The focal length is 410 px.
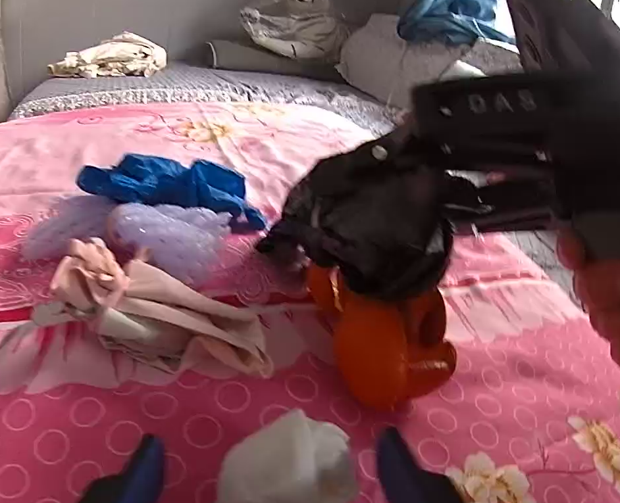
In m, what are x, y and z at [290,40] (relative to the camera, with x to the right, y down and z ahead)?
(-0.073, -1.128, 1.933)

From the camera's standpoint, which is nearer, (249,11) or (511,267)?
(511,267)

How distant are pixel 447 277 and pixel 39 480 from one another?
0.259m

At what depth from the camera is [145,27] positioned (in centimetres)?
179.6

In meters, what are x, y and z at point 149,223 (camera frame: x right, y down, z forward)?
(-0.081, -0.017, 0.197)

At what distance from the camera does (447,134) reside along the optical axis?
12.3 centimetres

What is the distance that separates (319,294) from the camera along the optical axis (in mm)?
207

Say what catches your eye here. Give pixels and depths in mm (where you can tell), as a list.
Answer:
- blue glove (164, 185): 233 mm
- grey bedspread (206, 79)
- purple foam net (164, 233)

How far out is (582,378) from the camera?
0.200 m

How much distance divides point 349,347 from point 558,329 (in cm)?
17.8

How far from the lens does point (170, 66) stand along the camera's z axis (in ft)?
5.729

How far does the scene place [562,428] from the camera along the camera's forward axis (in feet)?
0.530

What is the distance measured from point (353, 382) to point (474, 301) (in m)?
0.134

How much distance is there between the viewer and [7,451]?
0.338ft

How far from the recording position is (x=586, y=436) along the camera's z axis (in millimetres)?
157

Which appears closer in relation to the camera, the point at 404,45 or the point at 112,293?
the point at 112,293

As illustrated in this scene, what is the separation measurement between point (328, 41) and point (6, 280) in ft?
7.210
